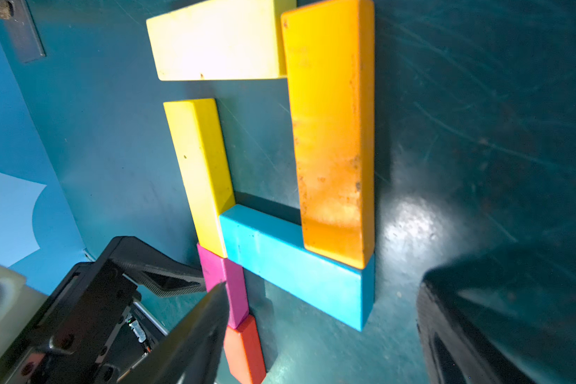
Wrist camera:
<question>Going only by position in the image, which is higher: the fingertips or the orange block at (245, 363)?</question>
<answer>the fingertips</answer>
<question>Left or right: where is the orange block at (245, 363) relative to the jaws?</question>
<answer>left</answer>
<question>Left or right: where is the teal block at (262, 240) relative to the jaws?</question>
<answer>left</answer>
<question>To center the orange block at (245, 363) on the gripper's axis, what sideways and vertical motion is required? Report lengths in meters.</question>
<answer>left 0.055 meters, then down 0.116 meters</answer>
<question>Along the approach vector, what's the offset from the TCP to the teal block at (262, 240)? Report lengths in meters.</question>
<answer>0.031 meters</answer>
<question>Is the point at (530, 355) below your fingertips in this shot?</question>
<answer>yes</answer>
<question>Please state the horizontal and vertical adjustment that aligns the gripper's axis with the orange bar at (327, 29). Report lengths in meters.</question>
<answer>right 0.003 meters, then up 0.091 meters</answer>
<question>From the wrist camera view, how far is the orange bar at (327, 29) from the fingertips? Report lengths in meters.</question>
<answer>0.094 meters</answer>
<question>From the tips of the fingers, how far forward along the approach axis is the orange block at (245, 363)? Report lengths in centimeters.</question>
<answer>3.7 centimeters</answer>
